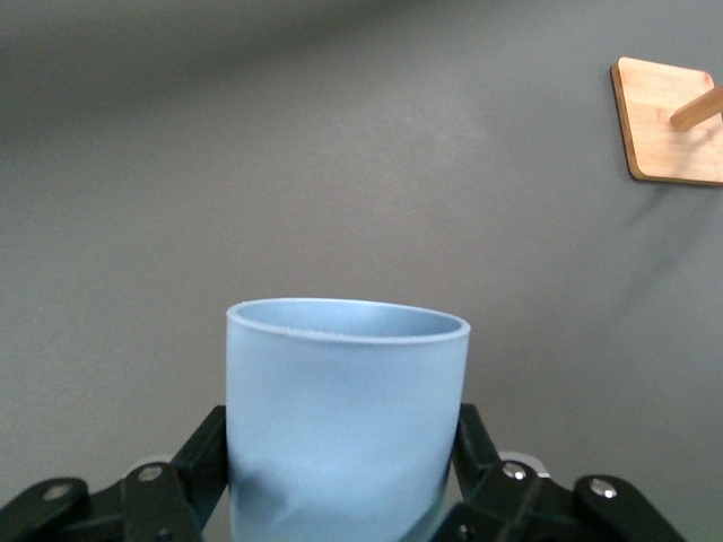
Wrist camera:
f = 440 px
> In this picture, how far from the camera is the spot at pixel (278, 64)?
approx. 43.1 cm
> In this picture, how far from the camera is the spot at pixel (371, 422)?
approx. 10.7 cm
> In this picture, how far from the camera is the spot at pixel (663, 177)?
approx. 51.8 cm
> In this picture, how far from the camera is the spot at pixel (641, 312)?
approx. 47.8 cm
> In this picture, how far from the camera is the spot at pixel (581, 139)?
approx. 51.0 cm
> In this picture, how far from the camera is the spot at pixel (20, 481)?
approx. 30.5 cm
